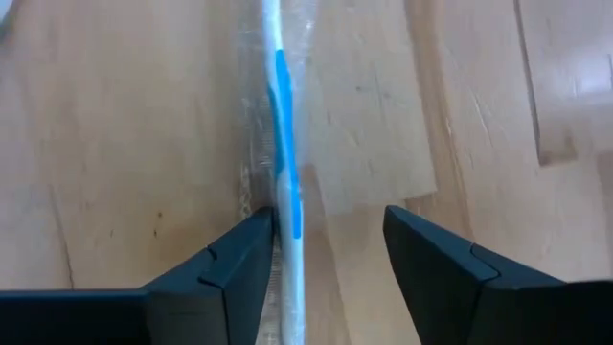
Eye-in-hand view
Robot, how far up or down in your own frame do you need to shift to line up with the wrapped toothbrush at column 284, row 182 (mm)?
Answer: up: 16
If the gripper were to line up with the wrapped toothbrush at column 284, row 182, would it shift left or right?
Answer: left
